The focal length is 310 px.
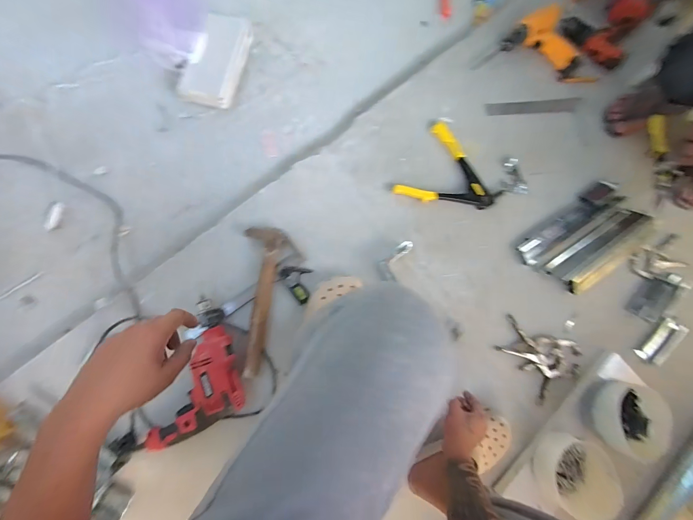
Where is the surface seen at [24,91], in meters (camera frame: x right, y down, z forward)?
(-0.707, -0.369, 0.679)

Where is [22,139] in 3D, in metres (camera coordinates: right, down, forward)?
(-0.701, -0.260, 0.669)

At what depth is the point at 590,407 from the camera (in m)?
0.696

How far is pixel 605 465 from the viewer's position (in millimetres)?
658

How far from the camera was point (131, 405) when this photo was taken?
307 mm

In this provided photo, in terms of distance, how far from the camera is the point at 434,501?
0.588 metres

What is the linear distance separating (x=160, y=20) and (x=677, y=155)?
3.891 feet

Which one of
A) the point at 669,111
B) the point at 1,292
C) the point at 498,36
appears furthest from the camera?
the point at 498,36

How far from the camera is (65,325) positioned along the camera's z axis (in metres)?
0.666

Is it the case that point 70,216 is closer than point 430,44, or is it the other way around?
point 70,216

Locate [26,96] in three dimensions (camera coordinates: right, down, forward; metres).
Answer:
(-0.703, -0.360, 0.680)

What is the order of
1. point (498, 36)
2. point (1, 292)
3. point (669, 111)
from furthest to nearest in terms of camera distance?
point (498, 36), point (669, 111), point (1, 292)

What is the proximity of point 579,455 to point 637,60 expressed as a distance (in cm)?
100.0

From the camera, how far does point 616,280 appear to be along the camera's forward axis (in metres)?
0.814

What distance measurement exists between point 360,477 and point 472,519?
27.4cm

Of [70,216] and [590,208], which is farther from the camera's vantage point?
[590,208]

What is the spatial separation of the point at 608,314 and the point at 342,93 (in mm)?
929

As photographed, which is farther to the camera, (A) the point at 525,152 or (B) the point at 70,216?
(A) the point at 525,152

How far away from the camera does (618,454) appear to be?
650 millimetres

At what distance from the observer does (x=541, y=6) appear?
2.786 ft

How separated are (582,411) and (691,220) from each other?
1.819 feet

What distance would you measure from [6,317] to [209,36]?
75.8 cm

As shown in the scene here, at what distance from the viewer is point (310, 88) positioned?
80.6 centimetres
